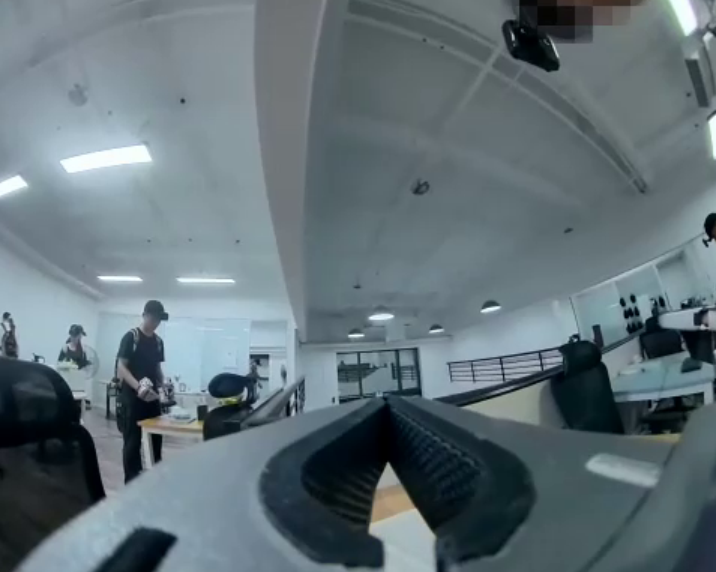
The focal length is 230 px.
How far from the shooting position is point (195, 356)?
4255 millimetres

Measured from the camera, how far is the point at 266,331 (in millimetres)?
5034

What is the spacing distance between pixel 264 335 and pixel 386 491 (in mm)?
4943

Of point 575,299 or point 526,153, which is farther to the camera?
point 575,299

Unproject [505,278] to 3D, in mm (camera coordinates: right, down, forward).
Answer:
(3914, -210, 5339)

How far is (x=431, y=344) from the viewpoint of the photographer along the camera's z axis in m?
7.484

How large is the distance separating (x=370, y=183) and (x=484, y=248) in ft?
9.951

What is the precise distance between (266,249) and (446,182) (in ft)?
11.761

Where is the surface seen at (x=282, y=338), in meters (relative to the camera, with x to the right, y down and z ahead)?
(-1.742, 1.206, 5.094)

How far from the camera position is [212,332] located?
14.942 ft

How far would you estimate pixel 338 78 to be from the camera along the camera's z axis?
168.0 cm

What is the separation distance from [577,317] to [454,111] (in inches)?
213.03

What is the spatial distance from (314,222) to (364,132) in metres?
1.713

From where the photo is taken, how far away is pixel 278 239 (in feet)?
5.656

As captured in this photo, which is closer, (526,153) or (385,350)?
(526,153)

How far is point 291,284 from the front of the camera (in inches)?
103.55

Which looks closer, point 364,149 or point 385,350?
point 364,149

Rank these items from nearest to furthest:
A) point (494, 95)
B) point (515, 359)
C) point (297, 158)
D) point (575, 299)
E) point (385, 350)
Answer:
1. point (297, 158)
2. point (494, 95)
3. point (575, 299)
4. point (515, 359)
5. point (385, 350)

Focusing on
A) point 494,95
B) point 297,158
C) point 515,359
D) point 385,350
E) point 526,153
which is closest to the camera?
point 297,158

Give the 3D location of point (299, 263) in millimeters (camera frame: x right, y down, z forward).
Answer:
(-559, -215, 2144)

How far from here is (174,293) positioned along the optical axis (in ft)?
14.997

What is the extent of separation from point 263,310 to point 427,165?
4.429 metres

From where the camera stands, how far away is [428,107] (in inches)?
75.58
